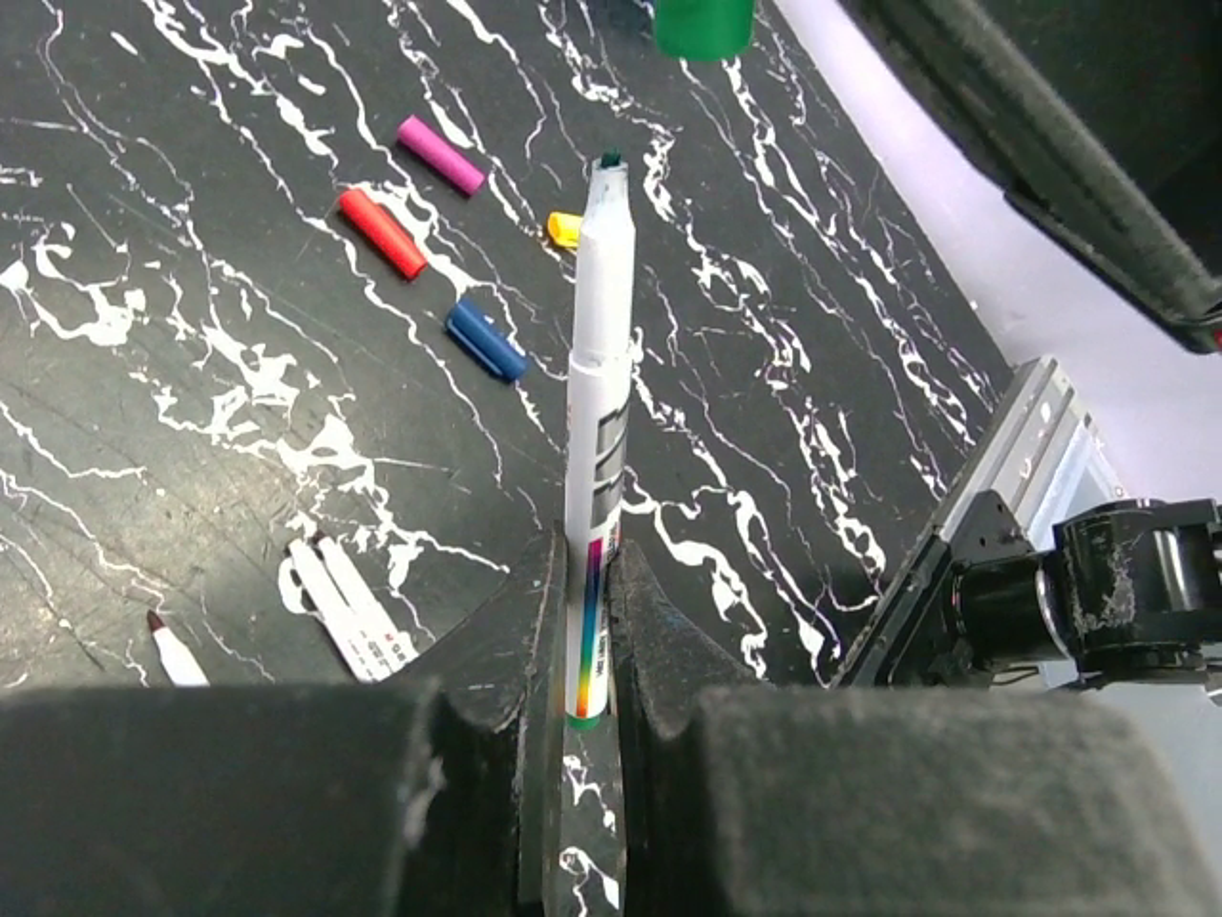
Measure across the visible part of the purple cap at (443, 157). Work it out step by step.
Real size: about 4.2 cm
Edges: (402, 124), (480, 186)
Apparent size = sqrt((480 - 402)^2 + (186 - 124)^2) = 100 px
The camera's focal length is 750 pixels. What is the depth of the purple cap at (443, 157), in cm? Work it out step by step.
Distance = focal length * real size / apparent size = 750 * 4.2 / 100 = 31.5 cm
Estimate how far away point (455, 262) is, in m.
0.337
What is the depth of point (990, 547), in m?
0.494
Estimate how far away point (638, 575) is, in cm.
12.4
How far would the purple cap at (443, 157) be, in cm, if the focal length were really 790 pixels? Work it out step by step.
Distance = focal length * real size / apparent size = 790 * 4.2 / 100 = 33.2 cm
